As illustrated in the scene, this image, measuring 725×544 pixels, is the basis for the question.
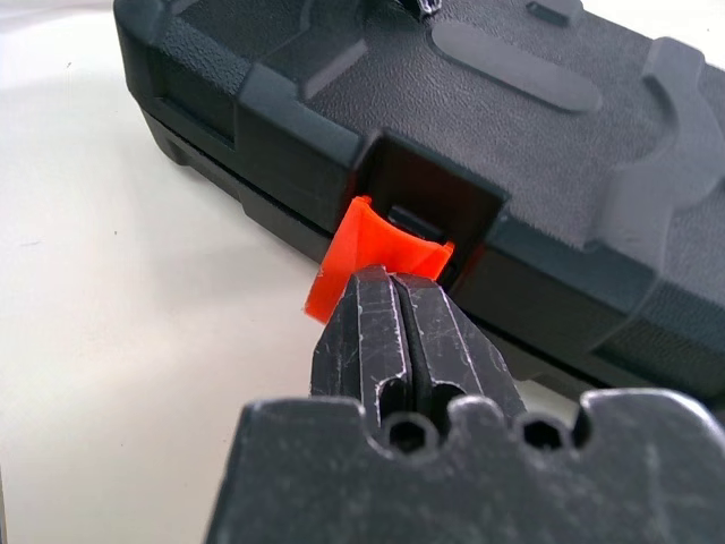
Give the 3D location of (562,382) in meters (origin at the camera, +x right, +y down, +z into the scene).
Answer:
(0.060, 0.034, 0.133)

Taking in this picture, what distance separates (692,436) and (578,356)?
0.251ft

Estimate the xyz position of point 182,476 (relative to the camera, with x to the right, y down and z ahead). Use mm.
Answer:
(-48, 57, 121)

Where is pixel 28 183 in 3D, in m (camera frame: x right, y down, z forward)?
(-0.121, -0.031, 0.163)

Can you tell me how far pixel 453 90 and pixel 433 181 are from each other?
0.112 ft

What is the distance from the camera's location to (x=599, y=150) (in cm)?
12.6

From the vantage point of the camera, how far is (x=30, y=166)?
0.546 feet

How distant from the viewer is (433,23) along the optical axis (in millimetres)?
148

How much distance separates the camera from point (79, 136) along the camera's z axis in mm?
177

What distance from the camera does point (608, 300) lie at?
106 mm

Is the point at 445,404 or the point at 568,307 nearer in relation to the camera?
the point at 445,404

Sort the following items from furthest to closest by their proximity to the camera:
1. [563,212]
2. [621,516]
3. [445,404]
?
1. [563,212]
2. [445,404]
3. [621,516]

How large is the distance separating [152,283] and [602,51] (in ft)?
0.574

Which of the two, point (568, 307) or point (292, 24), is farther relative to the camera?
point (292, 24)

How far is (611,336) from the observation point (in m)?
0.111

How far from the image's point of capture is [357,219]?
10.8 cm

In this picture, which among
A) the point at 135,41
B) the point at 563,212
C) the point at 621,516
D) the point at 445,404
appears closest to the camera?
the point at 621,516

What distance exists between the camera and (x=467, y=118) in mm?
124

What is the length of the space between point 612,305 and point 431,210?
49 millimetres

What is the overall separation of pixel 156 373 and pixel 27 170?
0.097 m

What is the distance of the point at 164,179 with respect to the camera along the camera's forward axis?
172mm

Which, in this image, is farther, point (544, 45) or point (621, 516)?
point (544, 45)

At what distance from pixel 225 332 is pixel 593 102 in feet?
0.447
